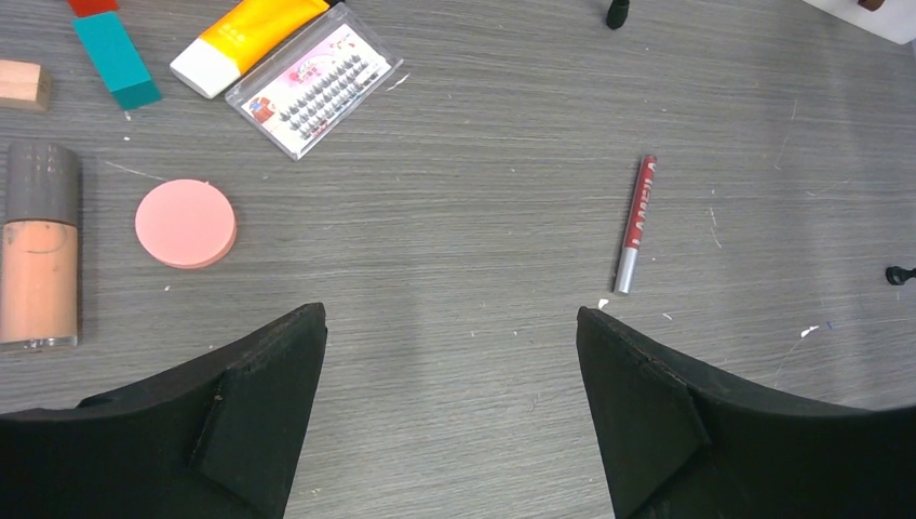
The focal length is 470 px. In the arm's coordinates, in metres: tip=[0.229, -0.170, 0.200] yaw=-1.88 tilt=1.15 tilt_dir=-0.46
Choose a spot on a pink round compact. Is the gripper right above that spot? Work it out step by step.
Pink round compact: at (186, 216)
Going straight down, the gripper lands at: (366, 351)
Gap right in the picture ≈ -0.117 m
Gap up in the picture ≈ 0.078 m
Picture right, in the arm's axes = (cos(yaw), sin(yaw)) = (cos(-1.88), sin(-1.88)) = (-0.304, -0.953)
Picture up, in the arm's axes = (-sin(yaw), cos(yaw)) = (0.953, -0.304)
Move = gap right × picture right + gap up × picture up = -0.117 × (-0.304, -0.953) + 0.078 × (0.953, -0.304) = (0.110, 0.088) m
Target = tip + move = (0.229, -0.170) + (0.110, 0.088) = (0.339, -0.082) m
Length of the move = √(0.110² + 0.088²) = 0.141 m
Lined up (within 0.02 m)? 0.141 ≥ 0.02, so no
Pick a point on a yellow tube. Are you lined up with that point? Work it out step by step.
Yellow tube: at (233, 43)
Going straight down, the gripper lands at: (366, 351)
Gap right in the picture ≈ -0.103 m
Gap up in the picture ≈ 0.199 m
Picture right, in the arm's axes = (cos(yaw), sin(yaw)) = (cos(-1.88), sin(-1.88)) = (-0.304, -0.953)
Picture up, in the arm's axes = (-sin(yaw), cos(yaw)) = (0.953, -0.304)
Move = gap right × picture right + gap up × picture up = -0.103 × (-0.304, -0.953) + 0.199 × (0.953, -0.304) = (0.221, 0.038) m
Target = tip + move = (0.229, -0.170) + (0.221, 0.038) = (0.450, -0.132) m
Length of the move = √(0.221² + 0.038²) = 0.224 m
Lined up (within 0.02 m)? 0.224 ≥ 0.02, so no
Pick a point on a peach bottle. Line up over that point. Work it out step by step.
Peach bottle: at (42, 172)
Going straight down, the gripper lands at: (366, 351)
Gap right in the picture ≈ -0.189 m
Gap up in the picture ≈ 0.093 m
Picture right, in the arm's axes = (cos(yaw), sin(yaw)) = (cos(-1.88), sin(-1.88)) = (-0.304, -0.953)
Picture up, in the arm's axes = (-sin(yaw), cos(yaw)) = (0.953, -0.304)
Move = gap right × picture right + gap up × picture up = -0.189 × (-0.304, -0.953) + 0.093 × (0.953, -0.304) = (0.146, 0.152) m
Target = tip + move = (0.229, -0.170) + (0.146, 0.152) = (0.375, -0.018) m
Length of the move = √(0.146² + 0.152²) = 0.211 m
Lined up before the move (within 0.02 m)? 0.211 ≥ 0.02, so no
